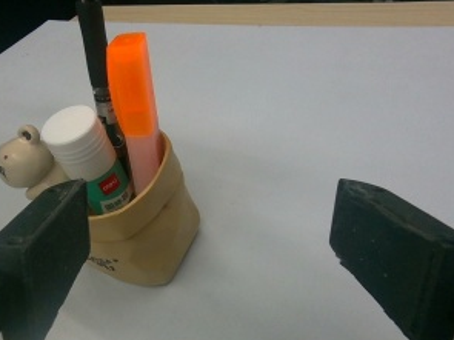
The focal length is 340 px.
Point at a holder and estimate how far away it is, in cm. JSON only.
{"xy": [142, 236], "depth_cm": 16.0}
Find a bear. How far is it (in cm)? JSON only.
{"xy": [30, 168], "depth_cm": 15.4}
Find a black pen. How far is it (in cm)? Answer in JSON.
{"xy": [97, 45], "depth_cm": 15.0}
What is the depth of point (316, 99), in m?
0.271
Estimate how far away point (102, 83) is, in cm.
16.0
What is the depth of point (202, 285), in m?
0.192
